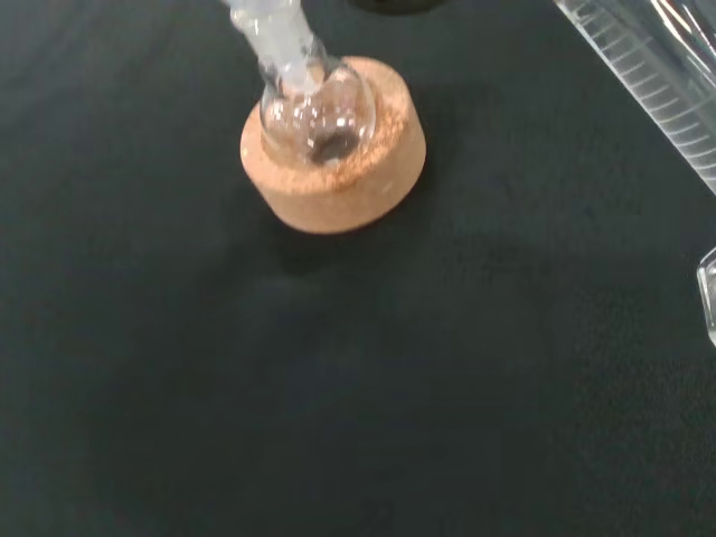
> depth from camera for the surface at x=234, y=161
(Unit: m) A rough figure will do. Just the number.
0.35
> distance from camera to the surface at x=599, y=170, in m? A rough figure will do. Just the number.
0.28
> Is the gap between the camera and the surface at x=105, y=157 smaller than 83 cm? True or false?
True
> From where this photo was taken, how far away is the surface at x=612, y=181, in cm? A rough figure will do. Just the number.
27
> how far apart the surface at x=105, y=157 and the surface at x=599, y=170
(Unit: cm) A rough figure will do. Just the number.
26
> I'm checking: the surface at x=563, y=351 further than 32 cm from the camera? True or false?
False
